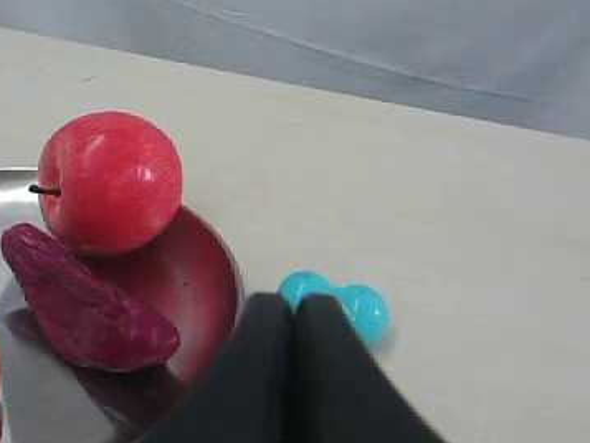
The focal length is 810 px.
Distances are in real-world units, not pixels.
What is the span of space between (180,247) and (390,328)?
0.127 meters

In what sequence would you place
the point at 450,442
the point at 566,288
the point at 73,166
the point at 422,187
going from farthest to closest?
the point at 422,187 → the point at 566,288 → the point at 73,166 → the point at 450,442

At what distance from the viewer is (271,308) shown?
111mm

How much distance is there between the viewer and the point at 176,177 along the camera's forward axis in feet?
1.502

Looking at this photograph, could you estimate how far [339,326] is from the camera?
10.7cm

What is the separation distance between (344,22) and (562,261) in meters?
0.601

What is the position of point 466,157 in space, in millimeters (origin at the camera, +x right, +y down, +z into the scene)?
(130, -48, 618)

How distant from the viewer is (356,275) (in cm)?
47.9

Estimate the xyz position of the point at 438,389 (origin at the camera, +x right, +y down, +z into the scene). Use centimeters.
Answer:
(6.9, 8.0, 40.4)

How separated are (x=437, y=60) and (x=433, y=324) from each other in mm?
643

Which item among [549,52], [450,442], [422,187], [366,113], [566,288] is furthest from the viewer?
[549,52]

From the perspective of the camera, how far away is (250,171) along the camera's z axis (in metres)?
0.573

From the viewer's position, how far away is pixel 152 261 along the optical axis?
465mm

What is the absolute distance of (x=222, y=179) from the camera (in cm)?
56.1

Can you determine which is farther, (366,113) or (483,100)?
(483,100)

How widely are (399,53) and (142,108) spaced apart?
1.580 ft

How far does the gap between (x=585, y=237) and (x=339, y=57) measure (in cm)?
58.4

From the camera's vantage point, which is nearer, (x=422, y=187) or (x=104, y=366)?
(x=104, y=366)

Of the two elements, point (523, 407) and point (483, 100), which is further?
point (483, 100)

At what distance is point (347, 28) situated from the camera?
1035 millimetres

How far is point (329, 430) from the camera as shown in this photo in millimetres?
82

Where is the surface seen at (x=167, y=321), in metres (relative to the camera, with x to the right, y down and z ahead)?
(-0.060, 0.047, 0.387)

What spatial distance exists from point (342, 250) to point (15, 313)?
0.191m
